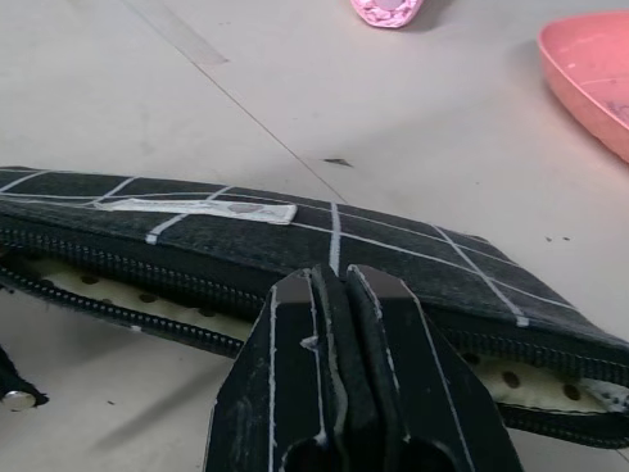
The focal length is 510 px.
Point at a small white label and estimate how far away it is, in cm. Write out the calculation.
Pixel: (254, 212)
Edge pixels: (95, 204), (294, 215)
Apparent size = sqrt((294 - 95)**2 + (215 - 204)**2) = 199 px
Physical size ~ 5.4 cm
Distance from the camera = focal length * physical size / apparent size = 510 * 5.4 / 199 = 13.8 cm
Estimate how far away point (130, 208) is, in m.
0.131
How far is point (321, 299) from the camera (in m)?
0.078
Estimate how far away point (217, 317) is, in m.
0.112
